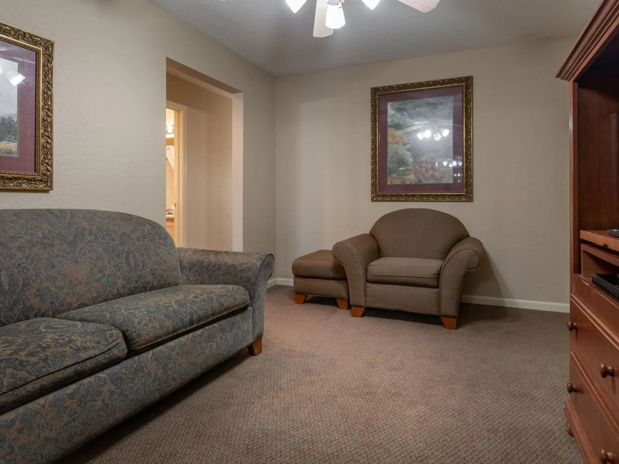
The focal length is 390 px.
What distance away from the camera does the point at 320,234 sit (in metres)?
4.40

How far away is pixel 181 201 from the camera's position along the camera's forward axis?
4905mm

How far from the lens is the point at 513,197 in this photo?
11.6 feet

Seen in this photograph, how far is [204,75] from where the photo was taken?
137 inches

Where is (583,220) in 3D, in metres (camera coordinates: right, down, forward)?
(1.08, -0.05, 1.51)

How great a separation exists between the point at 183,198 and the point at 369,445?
404 centimetres

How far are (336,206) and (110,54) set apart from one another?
2496 millimetres

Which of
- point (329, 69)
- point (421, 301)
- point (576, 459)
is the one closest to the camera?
point (576, 459)

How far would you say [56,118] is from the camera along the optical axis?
230cm

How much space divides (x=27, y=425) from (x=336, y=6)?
228 cm

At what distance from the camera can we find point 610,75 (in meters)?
1.49

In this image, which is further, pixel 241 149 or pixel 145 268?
pixel 241 149

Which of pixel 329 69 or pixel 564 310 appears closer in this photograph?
pixel 564 310

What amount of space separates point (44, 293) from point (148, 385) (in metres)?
0.66

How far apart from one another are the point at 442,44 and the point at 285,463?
357 cm

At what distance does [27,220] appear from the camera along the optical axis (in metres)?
1.89

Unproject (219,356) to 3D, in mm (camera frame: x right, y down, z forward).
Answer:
(-465, 647, 2043)

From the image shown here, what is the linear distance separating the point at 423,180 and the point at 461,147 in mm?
464

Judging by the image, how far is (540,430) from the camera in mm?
1568

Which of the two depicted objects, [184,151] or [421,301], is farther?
[184,151]

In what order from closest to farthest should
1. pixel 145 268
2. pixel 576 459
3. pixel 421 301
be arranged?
pixel 576 459, pixel 145 268, pixel 421 301

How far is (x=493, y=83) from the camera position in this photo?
11.7ft

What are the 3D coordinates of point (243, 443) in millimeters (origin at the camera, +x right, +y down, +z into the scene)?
(-251, 809, 1503)
